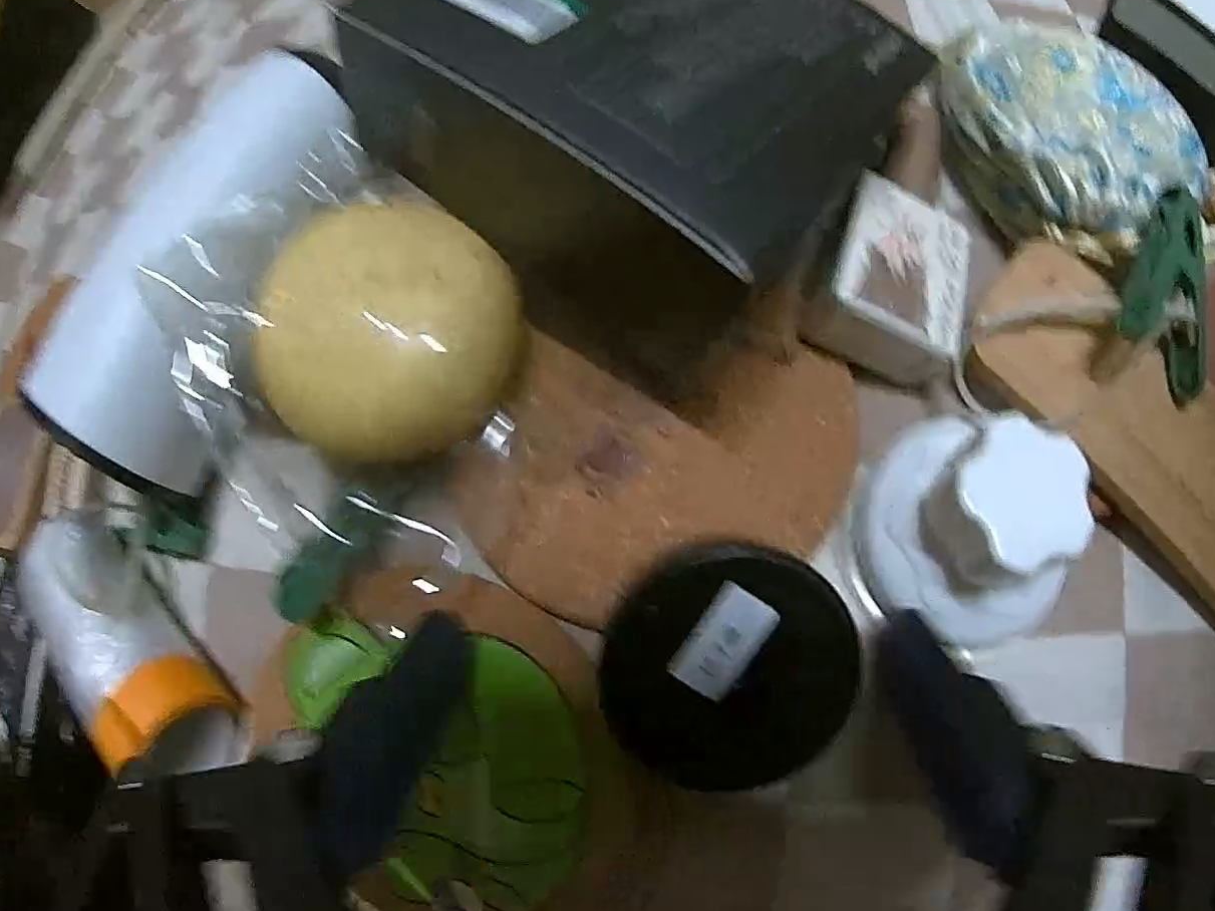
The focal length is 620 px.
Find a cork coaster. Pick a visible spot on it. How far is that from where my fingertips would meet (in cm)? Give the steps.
Where the fingertips would meet: at (664, 615), depth ≈ 13.1 cm
Cork coaster: at (620, 479), depth ≈ 13.2 cm
Forward = object depth − fingertip depth = 13.2 − 13.1 = 0.1 cm
Right of the fingertips ≈ -0.9 cm
Down from the fingertips ≈ -2.9 cm
Distance = √(forward² + right² + down²) = √(0.1² + (-0.9)² + (-2.9)²) = 3.0 cm
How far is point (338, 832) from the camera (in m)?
0.058
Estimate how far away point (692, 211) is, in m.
0.086
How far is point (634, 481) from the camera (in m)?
0.132
